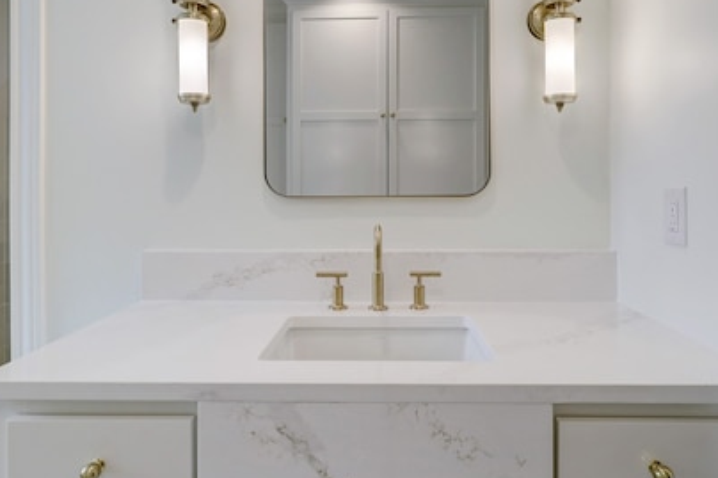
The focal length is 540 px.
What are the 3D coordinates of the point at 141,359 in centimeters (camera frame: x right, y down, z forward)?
(-38, 21, 97)

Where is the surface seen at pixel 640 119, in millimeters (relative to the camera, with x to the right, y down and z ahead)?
(656, -278, 1206)

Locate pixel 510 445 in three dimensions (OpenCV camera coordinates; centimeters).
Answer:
(23, 31, 85)

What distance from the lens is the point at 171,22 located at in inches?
54.4

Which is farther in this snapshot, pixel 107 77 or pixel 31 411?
pixel 107 77

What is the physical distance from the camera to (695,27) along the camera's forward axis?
97 centimetres

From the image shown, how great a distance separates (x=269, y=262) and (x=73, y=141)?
615 millimetres

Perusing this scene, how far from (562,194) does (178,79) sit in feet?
3.43

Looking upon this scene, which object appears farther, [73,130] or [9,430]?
[73,130]

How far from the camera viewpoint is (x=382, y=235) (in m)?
1.43

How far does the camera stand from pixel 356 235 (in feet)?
4.68

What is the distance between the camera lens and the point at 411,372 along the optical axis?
88 cm

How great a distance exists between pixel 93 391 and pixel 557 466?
72cm

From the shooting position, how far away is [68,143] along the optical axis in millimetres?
1424

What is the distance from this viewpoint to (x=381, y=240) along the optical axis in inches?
53.6

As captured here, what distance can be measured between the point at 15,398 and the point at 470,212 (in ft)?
3.40

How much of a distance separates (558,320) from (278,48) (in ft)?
3.16

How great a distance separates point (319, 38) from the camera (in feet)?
4.44

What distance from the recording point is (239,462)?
34.2 inches

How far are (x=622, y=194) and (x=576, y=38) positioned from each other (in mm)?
427

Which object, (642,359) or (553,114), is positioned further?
(553,114)
